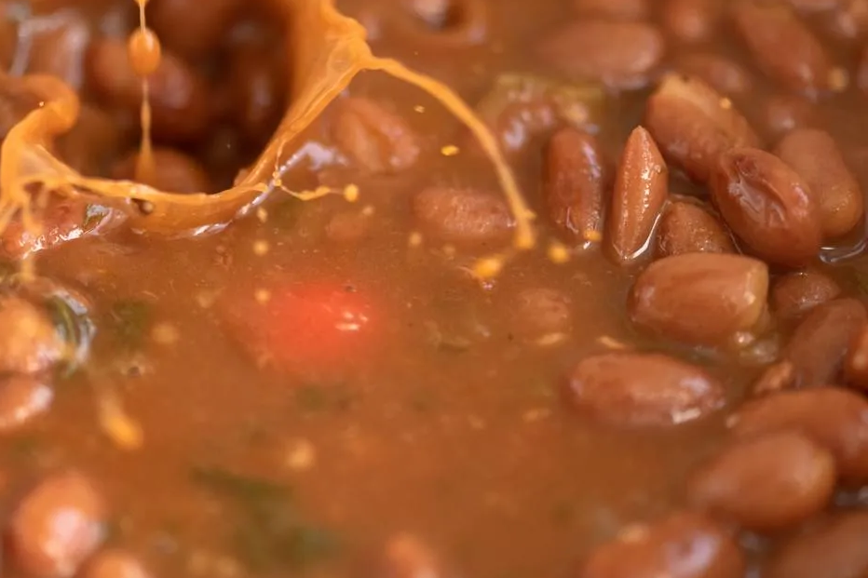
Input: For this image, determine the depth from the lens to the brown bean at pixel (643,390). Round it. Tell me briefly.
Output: It's about 20 cm away.
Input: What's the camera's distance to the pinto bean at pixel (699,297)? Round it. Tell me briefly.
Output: 20 cm, roughly.
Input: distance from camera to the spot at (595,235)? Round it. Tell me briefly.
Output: It's about 21 cm away.
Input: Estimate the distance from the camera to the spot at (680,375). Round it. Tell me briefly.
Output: I'd estimate 20 cm.
